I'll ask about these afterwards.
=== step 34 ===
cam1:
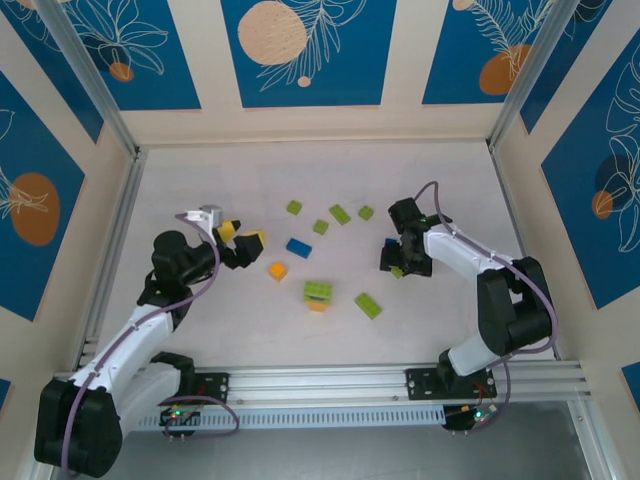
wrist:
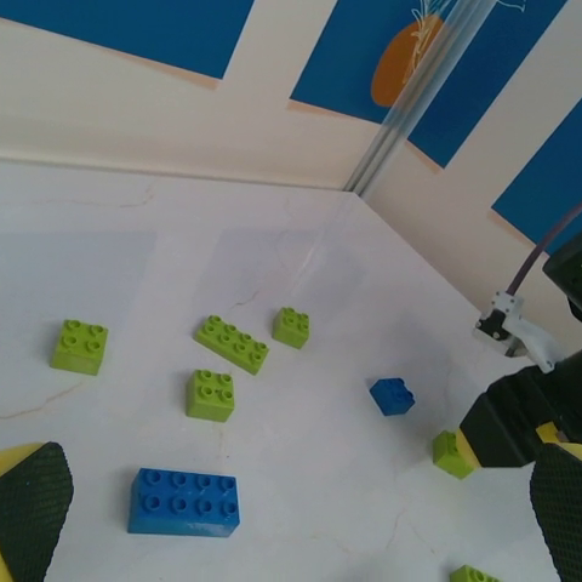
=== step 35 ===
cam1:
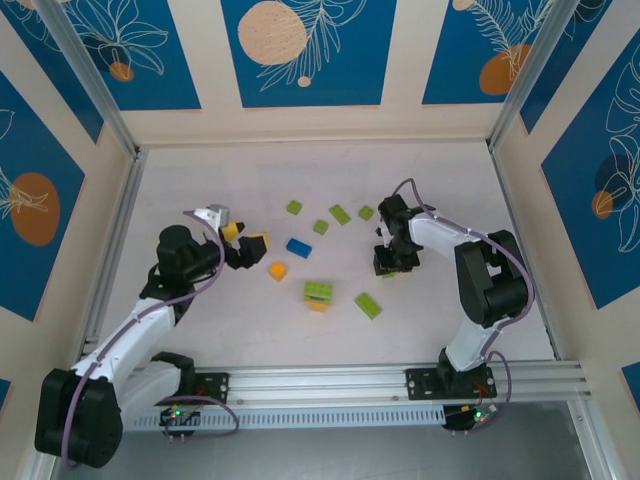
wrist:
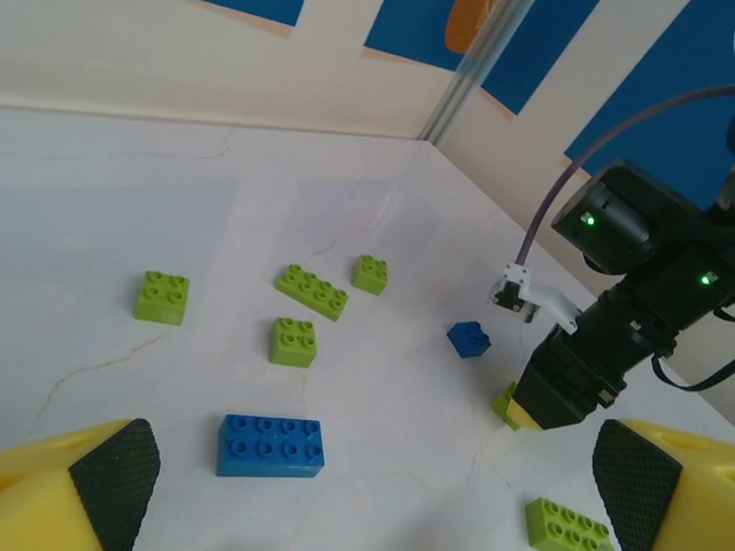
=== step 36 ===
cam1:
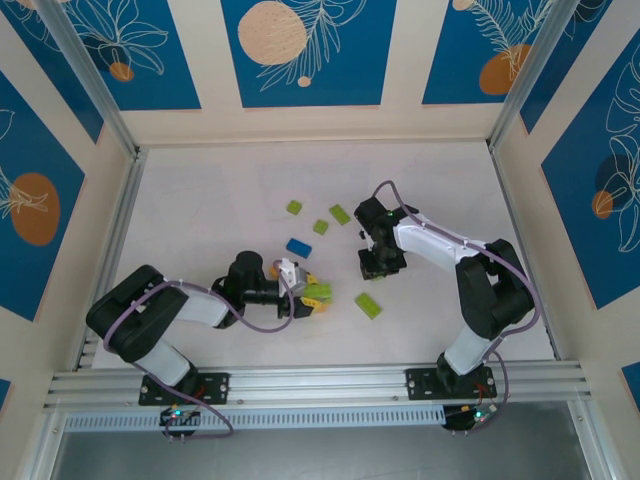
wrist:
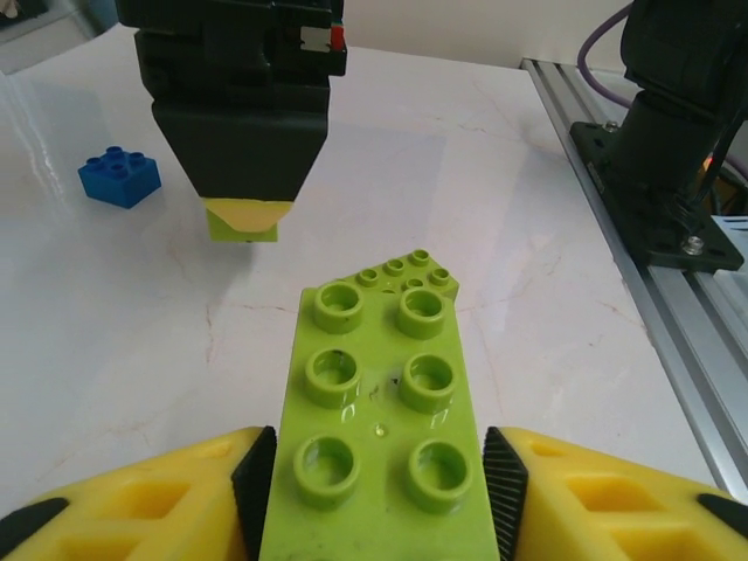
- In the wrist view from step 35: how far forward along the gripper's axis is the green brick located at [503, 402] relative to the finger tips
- about 26.1 cm
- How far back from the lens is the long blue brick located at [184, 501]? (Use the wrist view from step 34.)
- about 28.4 cm
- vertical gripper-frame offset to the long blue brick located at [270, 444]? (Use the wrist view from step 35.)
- 14.2 cm down
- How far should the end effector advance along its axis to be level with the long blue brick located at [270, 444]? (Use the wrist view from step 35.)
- about 13.5 cm
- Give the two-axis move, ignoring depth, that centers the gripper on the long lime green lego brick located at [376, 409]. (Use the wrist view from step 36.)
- 0.1 cm to the left, 2.2 cm up
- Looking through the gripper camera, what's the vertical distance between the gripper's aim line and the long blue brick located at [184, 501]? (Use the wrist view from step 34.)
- 16.5 cm down
